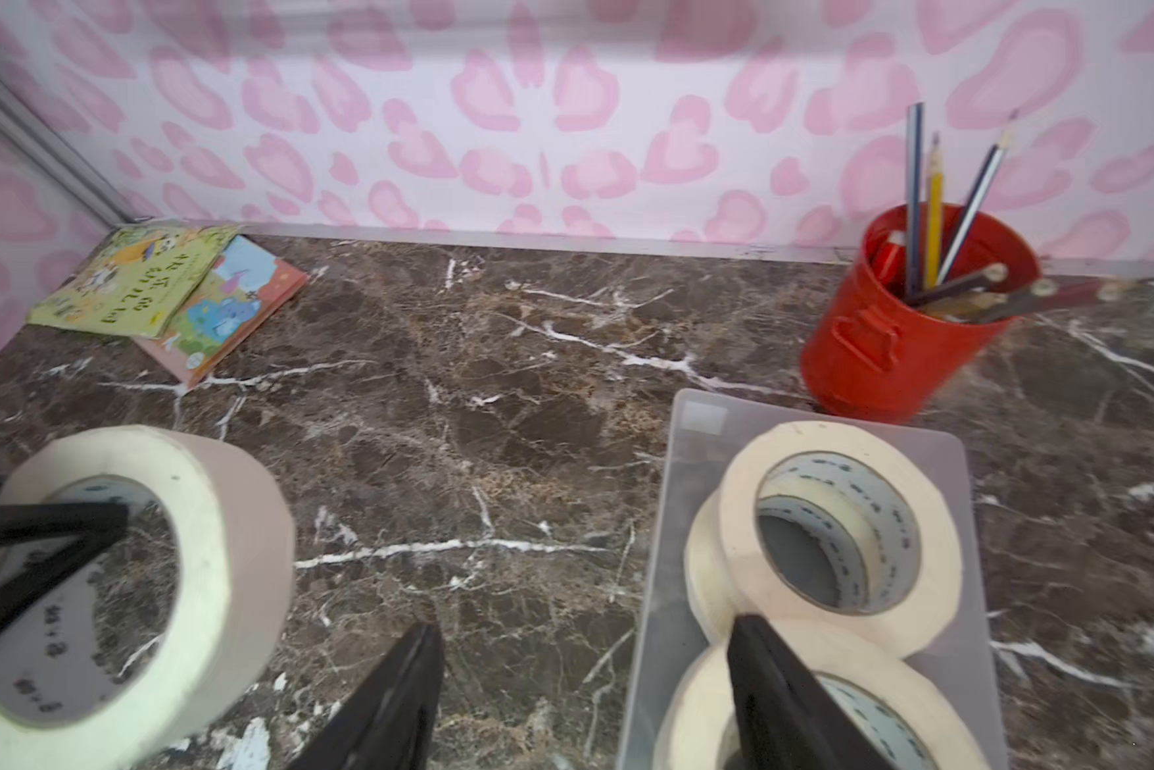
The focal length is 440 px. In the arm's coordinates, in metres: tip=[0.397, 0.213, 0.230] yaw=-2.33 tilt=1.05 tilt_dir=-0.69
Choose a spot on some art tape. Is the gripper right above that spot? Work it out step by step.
Art tape: at (893, 703)
Spot straight below the gripper: (617, 689)
Offset right in the picture: about 0.108 m
Offset up in the picture: about -0.008 m
Picture right, in the arm's axes = (cos(yaw), sin(yaw)) = (cos(-2.33), sin(-2.33)) = (-0.688, -0.725)
Picture up, in the arm's axes = (-sin(yaw), cos(yaw)) = (0.725, -0.688)
Move = offset right * picture right + offset up * picture up = 0.108 * (-0.688, -0.725) + (-0.008) * (0.725, -0.688) = (-0.080, -0.073) m
New position = tip + move = (0.397, 0.213) + (-0.080, -0.073) = (0.317, 0.140) m
Length of the move = sqrt((-0.080)^2 + (-0.073)^2) = 0.108 m
Lined up (within 0.02 m)? 0.108 >= 0.02, so no
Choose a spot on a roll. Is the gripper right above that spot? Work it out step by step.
Roll: at (818, 475)
Spot straight below the gripper: (617, 689)
Offset right in the picture: about 0.132 m
Offset up in the picture: about 0.105 m
Picture right, in the arm's axes = (cos(yaw), sin(yaw)) = (cos(-2.33), sin(-2.33)) = (-0.688, -0.725)
Picture up, in the arm's axes = (-sin(yaw), cos(yaw)) = (0.725, -0.688)
Move = offset right * picture right + offset up * picture up = 0.132 * (-0.688, -0.725) + 0.105 * (0.725, -0.688) = (-0.015, -0.168) m
New position = tip + move = (0.397, 0.213) + (-0.015, -0.168) = (0.382, 0.045) m
Length of the move = sqrt((-0.015)^2 + (-0.168)^2) = 0.169 m
Lined up (within 0.02 m)? 0.169 >= 0.02, so no
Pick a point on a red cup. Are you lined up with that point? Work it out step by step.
Red cup: at (880, 357)
Spot straight below the gripper: (617, 689)
Offset right in the picture: about 0.177 m
Offset up in the picture: about 0.164 m
Picture right, in the arm's axes = (cos(yaw), sin(yaw)) = (cos(-2.33), sin(-2.33)) = (-0.688, -0.725)
Picture up, in the arm's axes = (-sin(yaw), cos(yaw)) = (0.725, -0.688)
Move = offset right * picture right + offset up * picture up = 0.177 * (-0.688, -0.725) + 0.164 * (0.725, -0.688) = (-0.003, -0.241) m
New position = tip + move = (0.397, 0.213) + (-0.003, -0.241) = (0.394, -0.028) m
Length of the move = sqrt((-0.003)^2 + (-0.241)^2) = 0.241 m
Lined up (within 0.02 m)? 0.241 >= 0.02, so no
